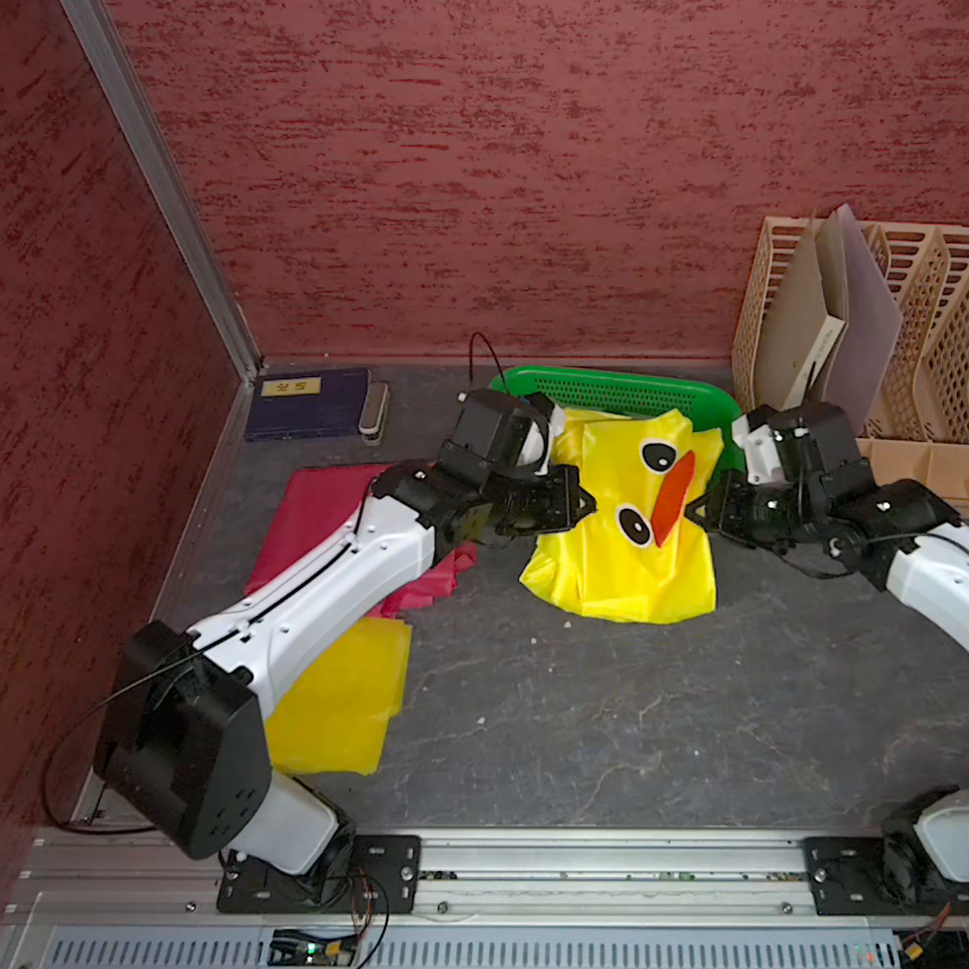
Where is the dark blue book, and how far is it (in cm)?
(323, 404), 115.1 cm
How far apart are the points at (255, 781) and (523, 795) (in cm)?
42.1
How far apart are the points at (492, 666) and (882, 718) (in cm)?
47.9
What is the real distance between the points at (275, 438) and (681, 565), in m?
0.672
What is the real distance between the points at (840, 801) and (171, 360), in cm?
103.5
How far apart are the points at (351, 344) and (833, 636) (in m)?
0.883
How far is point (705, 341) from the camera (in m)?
1.227
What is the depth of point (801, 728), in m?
0.851
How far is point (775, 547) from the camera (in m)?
0.691
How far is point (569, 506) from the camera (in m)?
0.711
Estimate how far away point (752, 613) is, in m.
0.950
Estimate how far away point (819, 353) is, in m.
0.901
